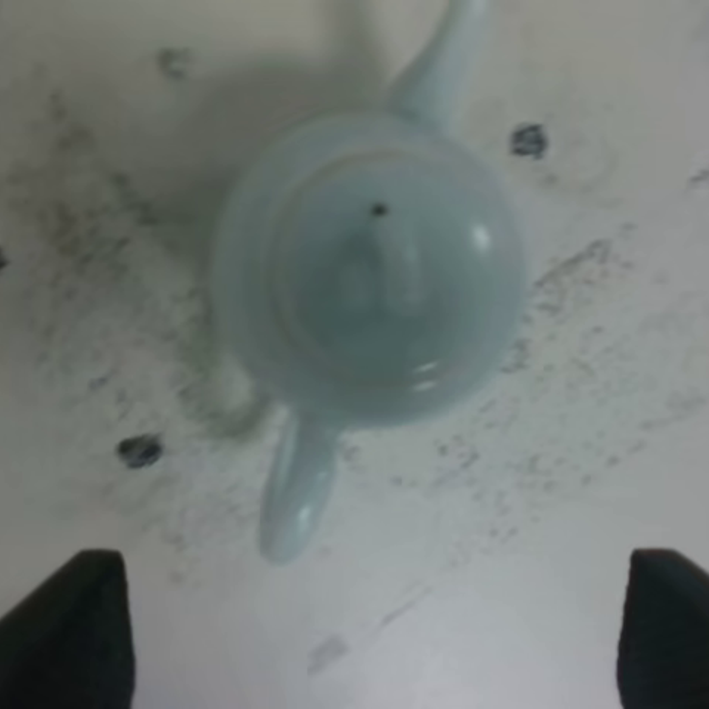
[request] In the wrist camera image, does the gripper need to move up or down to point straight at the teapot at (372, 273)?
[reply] up
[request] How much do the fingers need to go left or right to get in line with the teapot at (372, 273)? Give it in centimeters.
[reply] left 0.1 cm
